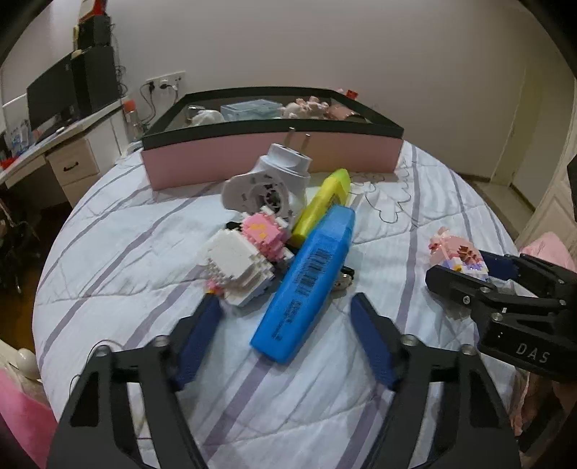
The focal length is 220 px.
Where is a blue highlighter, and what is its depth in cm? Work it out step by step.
Location: (307, 281)
Edges: (287, 272), (329, 294)
Apparent size = sqrt((329 - 287)^2 + (294 - 272)^2) = 47 px
True size ≈ 2.5 cm
Distance from the camera = focal length * true size / apparent size = 220 * 2.5 / 47 = 11.7 cm
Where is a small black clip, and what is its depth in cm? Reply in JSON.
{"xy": [344, 278], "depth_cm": 12.8}
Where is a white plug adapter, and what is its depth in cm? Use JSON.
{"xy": [274, 180], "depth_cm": 13.8}
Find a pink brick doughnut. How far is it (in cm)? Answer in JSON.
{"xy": [454, 251], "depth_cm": 12.0}
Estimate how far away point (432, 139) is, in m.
1.494
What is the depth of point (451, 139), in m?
1.501
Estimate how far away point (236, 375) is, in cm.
9.1
